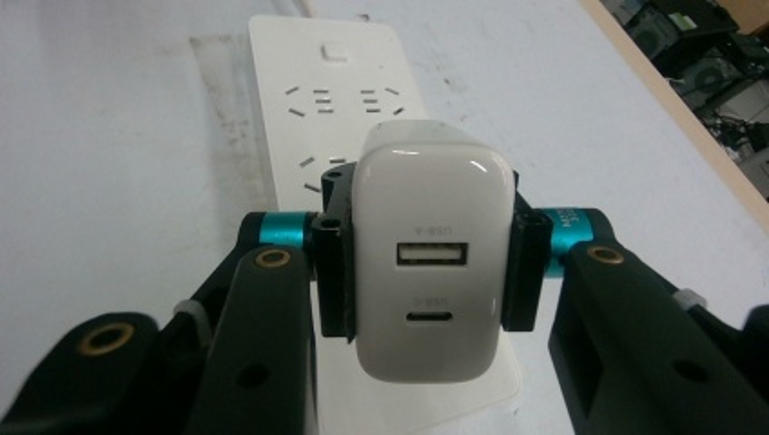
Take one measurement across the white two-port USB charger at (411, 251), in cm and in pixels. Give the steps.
True size ≈ 3.2 cm
Edges: (356, 251), (506, 251)
Apparent size = 506 − 356 = 150 px
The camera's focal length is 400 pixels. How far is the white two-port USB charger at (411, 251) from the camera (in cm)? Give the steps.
Depth = focal length × true size / apparent size = 400 × 3.2 / 150 = 8.5 cm
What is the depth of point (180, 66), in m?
0.22
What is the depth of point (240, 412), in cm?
4.5
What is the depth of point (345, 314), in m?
0.09
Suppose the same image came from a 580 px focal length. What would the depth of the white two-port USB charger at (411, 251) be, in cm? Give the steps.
Depth = focal length × true size / apparent size = 580 × 3.2 / 150 = 12.4 cm
